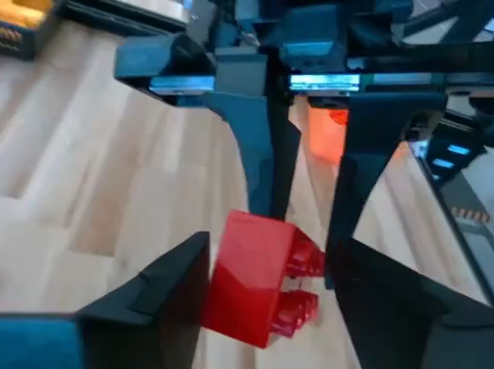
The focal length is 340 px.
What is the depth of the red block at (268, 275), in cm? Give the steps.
Real size ≈ 3.5 cm
Opposite edges: (251, 344), (282, 221)
Size in the image = √((282 − 251)² + (344 − 221)²) = 127 px
Distance = focal length × real size / size in the image = 340 × 3.5 / 127 = 9.4 cm
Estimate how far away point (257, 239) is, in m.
0.097
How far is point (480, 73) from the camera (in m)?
0.132
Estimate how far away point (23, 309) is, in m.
0.251
